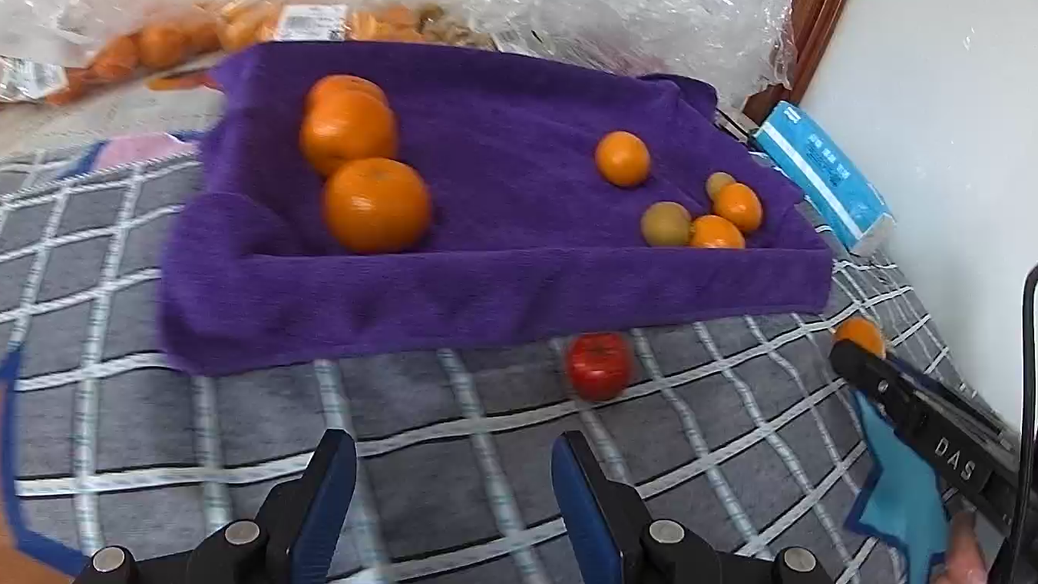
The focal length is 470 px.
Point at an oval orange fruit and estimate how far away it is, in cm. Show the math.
Position in the image: (375, 204)
Opposite edges: (322, 205), (431, 205)
Size in pixels = 431 - 322 = 109 px
Physical size ≈ 4.1 cm
Depth = focal length * physical size / size in pixels = 470 * 4.1 / 109 = 17.7 cm
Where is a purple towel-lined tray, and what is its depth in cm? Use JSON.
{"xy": [515, 226], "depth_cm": 21.5}
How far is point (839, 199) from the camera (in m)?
0.310
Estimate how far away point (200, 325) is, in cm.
13.0
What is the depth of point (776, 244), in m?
0.261
